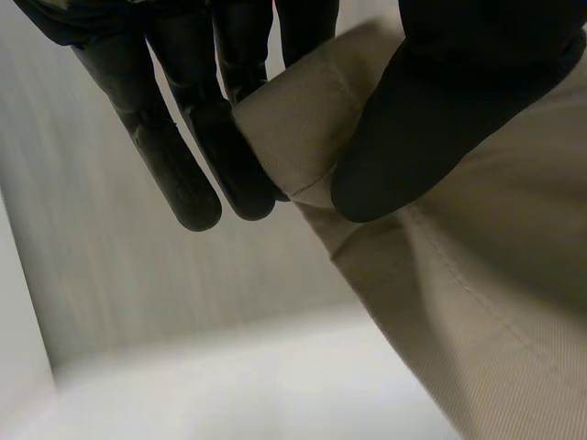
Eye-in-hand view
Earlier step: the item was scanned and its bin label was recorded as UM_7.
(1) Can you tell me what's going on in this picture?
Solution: Black robotic fingers are holding the edge of a piece of tan fabric with stitched seams, above a blurry grey and white background.
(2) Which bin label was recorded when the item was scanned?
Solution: UM_7
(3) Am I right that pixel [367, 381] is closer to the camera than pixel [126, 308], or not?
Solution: yes
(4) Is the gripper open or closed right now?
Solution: It looks closed on what it's holding.
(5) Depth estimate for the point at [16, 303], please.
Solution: roughly 523 millimetres
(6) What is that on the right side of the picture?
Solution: It's a piece of tan fabric with a stitched seam.
